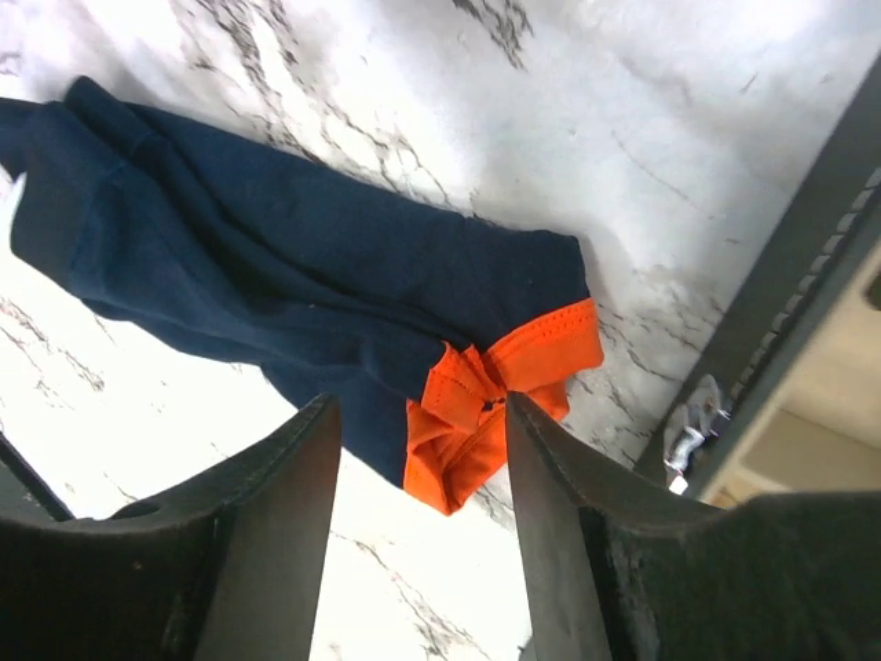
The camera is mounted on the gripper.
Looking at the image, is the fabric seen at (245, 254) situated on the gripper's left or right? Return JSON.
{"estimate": "left"}
